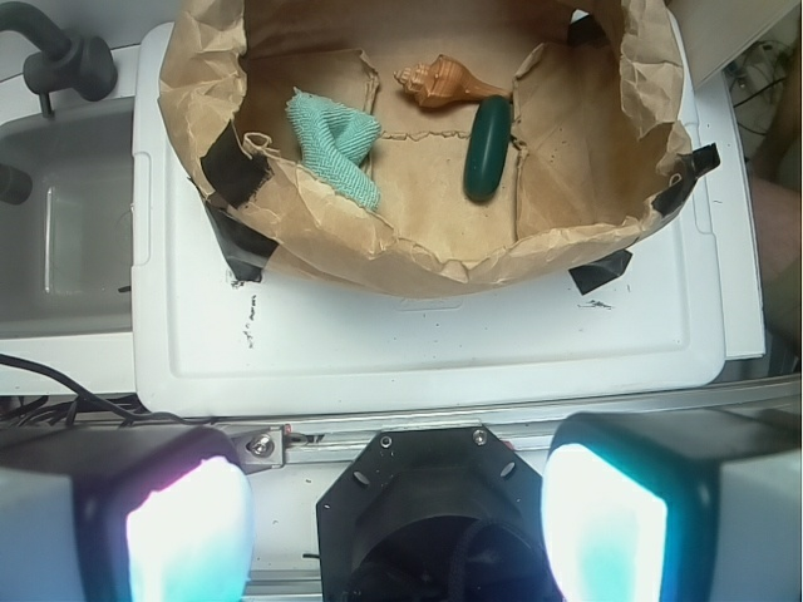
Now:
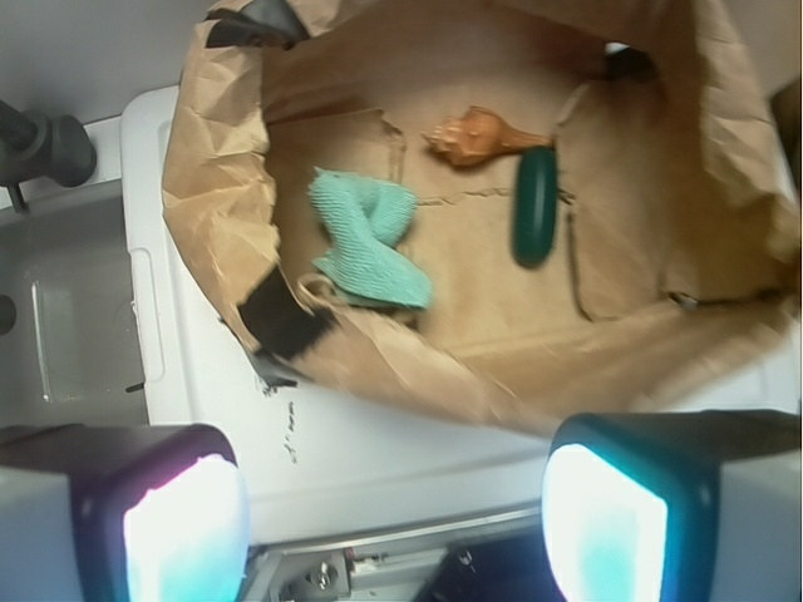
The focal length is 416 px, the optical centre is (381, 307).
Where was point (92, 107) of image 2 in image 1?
[119, 33]
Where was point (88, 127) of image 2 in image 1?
[114, 51]
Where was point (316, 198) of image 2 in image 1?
[291, 113]
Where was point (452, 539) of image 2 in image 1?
[378, 428]
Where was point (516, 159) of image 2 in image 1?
[477, 107]
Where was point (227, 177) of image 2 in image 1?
[211, 71]
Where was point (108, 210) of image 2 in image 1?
[121, 120]
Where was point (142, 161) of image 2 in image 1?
[155, 80]
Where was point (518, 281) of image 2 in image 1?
[466, 213]
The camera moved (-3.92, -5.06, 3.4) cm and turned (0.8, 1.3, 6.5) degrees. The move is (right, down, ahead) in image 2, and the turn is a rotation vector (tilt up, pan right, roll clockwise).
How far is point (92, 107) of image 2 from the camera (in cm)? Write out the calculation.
Same point in image 1: (119, 33)
Lens distortion: too large to triangulate
Estimated depth ≈ 25.7 cm
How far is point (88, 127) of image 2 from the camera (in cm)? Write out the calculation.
Same point in image 1: (114, 51)
Lens distortion: too large to triangulate
Estimated depth ≈ 26.8 cm
